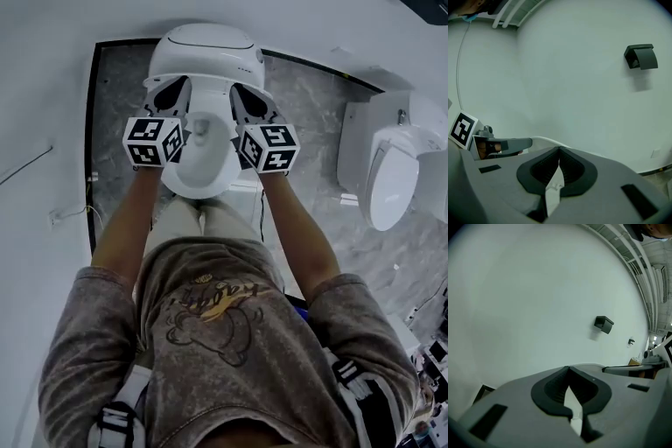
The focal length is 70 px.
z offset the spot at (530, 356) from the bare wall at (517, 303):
10.5 centimetres
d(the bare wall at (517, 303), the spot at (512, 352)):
35.1 centimetres
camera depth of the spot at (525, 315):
42.1 centimetres
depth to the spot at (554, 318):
47.6 centimetres
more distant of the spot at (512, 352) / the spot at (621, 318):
the spot at (621, 318)
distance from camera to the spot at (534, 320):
44.5 centimetres
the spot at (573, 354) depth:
59.4 centimetres
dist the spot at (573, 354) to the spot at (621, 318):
88.7 centimetres
